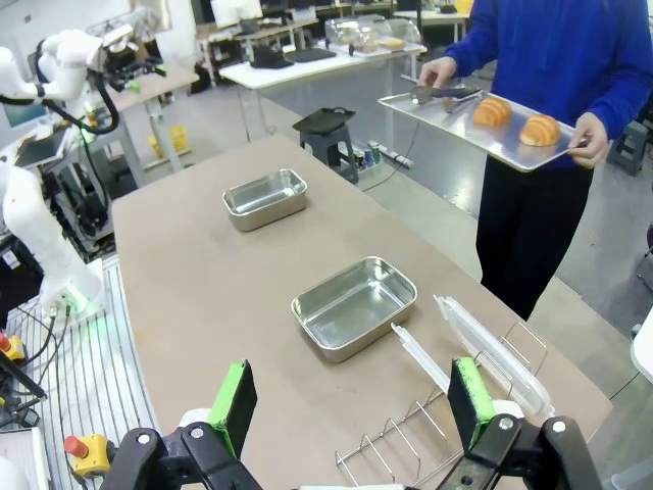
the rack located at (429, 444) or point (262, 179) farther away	Point (262, 179)
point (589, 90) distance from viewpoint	56.8 centimeters
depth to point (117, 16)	394.8 centimeters
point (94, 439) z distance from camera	55.3 centimeters
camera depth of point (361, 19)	206.3 centimeters
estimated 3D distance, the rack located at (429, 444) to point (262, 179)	70.5 centimeters
